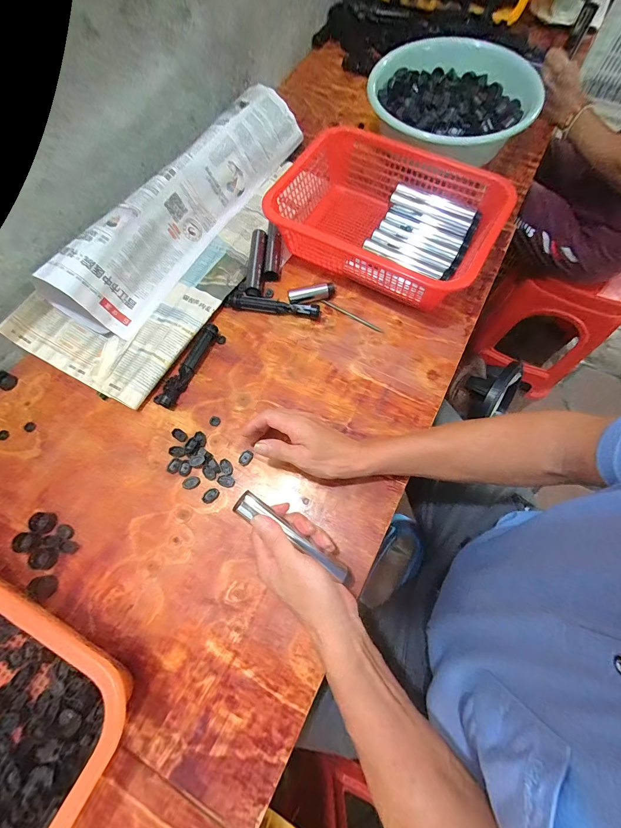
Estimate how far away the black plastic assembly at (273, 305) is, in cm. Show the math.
Endpoints: (228, 299), (320, 316)
True size ≈ 15.0 cm
Apparent size = sqrt((320 - 228)^2 + (316 - 299)^2) = 94 px
Focal length ≈ 330 px
Distance from the camera = focal length * true size / apparent size = 330 * 15.0 / 94 = 52.7 cm
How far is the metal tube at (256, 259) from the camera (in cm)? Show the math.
Endpoints: (258, 229), (253, 296)
True size ≈ 11.4 cm
Apparent size = sqrt((258 - 253)^2 + (296 - 229)^2) = 67 px
Distance from the camera = focal length * true size / apparent size = 330 * 11.4 / 67 = 56.1 cm
